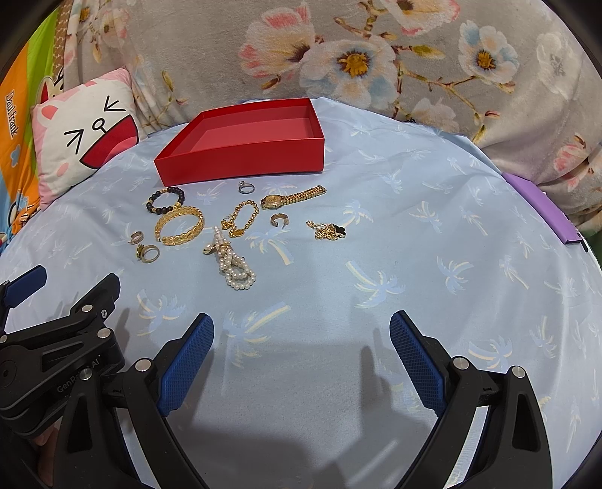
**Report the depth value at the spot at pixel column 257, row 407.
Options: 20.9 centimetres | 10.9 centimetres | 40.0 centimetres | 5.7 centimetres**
10.9 centimetres

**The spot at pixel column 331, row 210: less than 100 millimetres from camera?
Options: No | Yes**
No

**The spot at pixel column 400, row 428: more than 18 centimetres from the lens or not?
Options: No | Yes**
No

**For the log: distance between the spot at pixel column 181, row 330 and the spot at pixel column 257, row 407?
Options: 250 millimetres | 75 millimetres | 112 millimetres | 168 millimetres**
75 millimetres

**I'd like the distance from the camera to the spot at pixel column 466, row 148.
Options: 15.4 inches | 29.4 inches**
15.4 inches

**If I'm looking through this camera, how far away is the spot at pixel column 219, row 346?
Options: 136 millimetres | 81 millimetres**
136 millimetres

